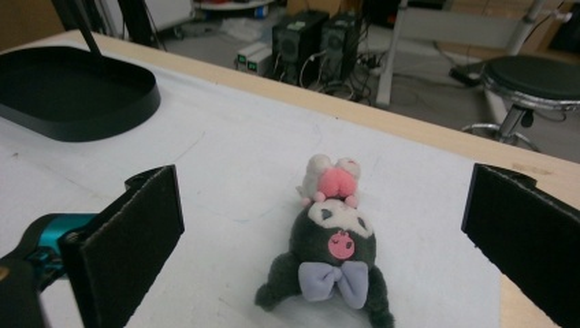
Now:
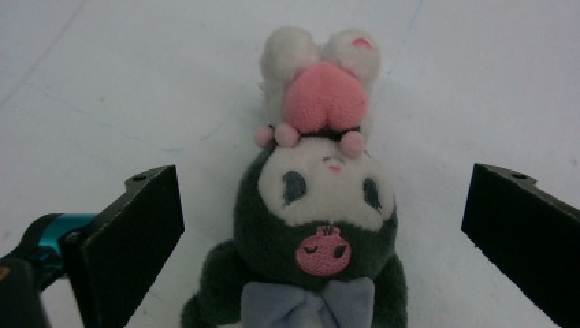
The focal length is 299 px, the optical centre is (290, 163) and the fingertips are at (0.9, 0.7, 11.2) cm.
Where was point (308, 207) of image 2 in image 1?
[333, 221]
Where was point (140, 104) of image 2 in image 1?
[222, 197]
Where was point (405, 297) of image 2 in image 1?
[386, 290]
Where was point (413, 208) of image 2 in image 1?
[386, 255]
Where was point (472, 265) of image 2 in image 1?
[425, 288]
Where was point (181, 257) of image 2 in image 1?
[243, 280]
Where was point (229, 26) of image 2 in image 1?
[276, 162]
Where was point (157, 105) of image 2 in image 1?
[233, 198]
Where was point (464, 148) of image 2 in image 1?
[410, 225]
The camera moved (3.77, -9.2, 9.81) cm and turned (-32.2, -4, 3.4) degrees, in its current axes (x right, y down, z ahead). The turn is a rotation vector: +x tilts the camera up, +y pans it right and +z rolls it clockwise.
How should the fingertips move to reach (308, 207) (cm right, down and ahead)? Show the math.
Same point in image 1: (333, 221)
Lens distortion: small
Corrected for the turn = (333, 221) rotated by (32.2, 4, -3.4) degrees = (356, 43)
Parallax in y = 43 - 207 = -164 px
Pixels from centre = 43 - 163 = -120 px
Depth = (focal length * move down - pixels from centre * move ahead) / parallax = (299 * (-9.2) - (-120) * 9.81) / (-164) = (-2750.8 - (-1177.2)) / (-164) = -1573.6 / (-164) = 9.6 cm
Right of the camera = (x - centre x) * depth / focal length = (308 - 290) * 9.6 / 299 = 0.6 cm
Down from the camera = (y - centre y) * depth / focal length = (207 - 163) * 9.6 / 299 = 1.4 cm
Offset = (right, down, depth) - fingertips = (0.6, 1.4, 9.6) - (0.9, 0.7, 11.2) = (-0.3, 0.7, -1.6) cm
Between the fingers? yes
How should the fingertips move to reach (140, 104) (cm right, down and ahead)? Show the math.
Same point in image 1: (222, 197)
Lens distortion: small
Corrected for the turn = (222, 197) rotated by (32.2, 4, -3.4) degrees = (236, 24)
Parallax in x = 236 - 140 = 96 px
Pixels from centre = 236 - 290 = -54 px
Depth = (focal length * move right - pixels from centre * move ahead) / parallax = (299 * 3.77 - (-54) * 9.81) / 96 = (1127.23 - (-529.74)) / 96 = 1656.97 / 96 = 17.3 cm
Right of the camera = (x - centre x) * depth / focal length = (140 - 290) * 17.3 / 299 = -8.7 cm
Down from the camera = (y - centre y) * depth / focal length = (104 - 163) * 17.3 / 299 = -3.4 cm
Offset = (right, down, depth) - fingertips = (-8.7, -3.4, 17.3) - (0.9, 0.7, 11.2) = (-9.6, -4.1, 6.1) cm
Between the fingers? no
